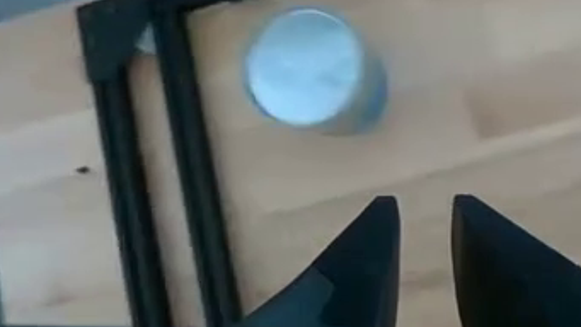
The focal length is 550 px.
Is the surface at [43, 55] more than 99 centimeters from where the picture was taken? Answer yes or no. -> No.
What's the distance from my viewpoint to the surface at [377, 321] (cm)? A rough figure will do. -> The surface at [377, 321] appears at a camera distance of 6 centimeters.
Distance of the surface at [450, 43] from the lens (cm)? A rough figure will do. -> In camera coordinates, the surface at [450, 43] has a depth of 37 centimeters.
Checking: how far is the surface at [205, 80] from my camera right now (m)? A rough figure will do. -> The camera sees the surface at [205, 80] at a depth of 0.42 meters.
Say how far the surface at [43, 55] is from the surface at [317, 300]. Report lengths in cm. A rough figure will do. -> The distance from the surface at [43, 55] to the surface at [317, 300] is 46 centimeters.
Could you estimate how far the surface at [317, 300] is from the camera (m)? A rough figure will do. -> From where the picture was taken, the surface at [317, 300] is about 0.07 meters away.
